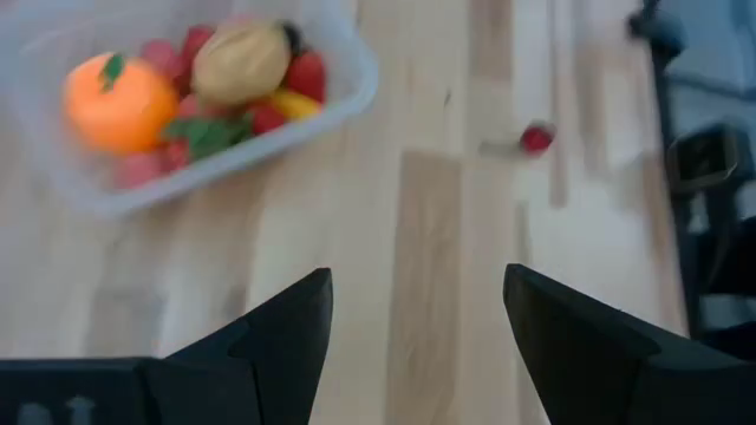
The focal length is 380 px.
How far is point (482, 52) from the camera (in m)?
0.314
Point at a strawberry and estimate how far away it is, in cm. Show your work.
Position in the image: (305, 74)
Edges: (302, 93), (319, 54)
Apparent span = sqrt((319 - 302)**2 + (93 - 54)**2) = 43 px
Actual span ~ 2.7 cm
Distance from the camera = focal length * actual span / apparent span = 380 * 2.7 / 43 = 23.9 cm
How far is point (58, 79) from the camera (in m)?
0.206
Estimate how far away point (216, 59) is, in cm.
20.5
